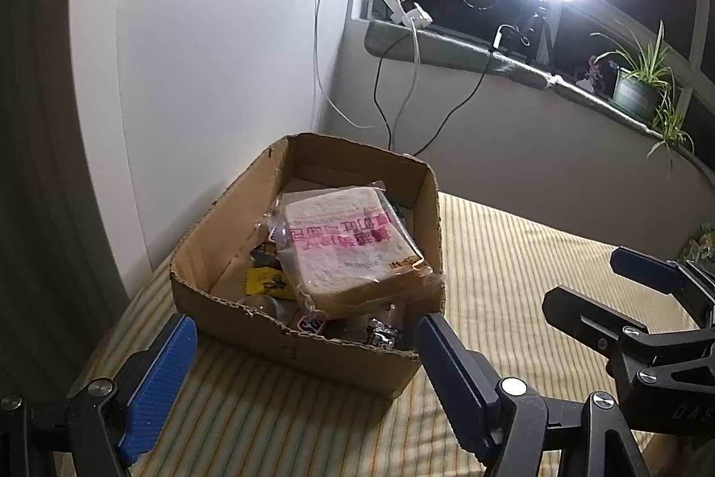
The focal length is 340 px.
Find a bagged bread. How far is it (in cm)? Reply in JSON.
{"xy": [348, 256], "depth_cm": 22.4}
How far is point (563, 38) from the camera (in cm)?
96.8
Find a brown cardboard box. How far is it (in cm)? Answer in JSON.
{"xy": [219, 241], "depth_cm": 26.6}
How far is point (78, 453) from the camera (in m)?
0.048
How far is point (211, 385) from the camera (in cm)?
20.1
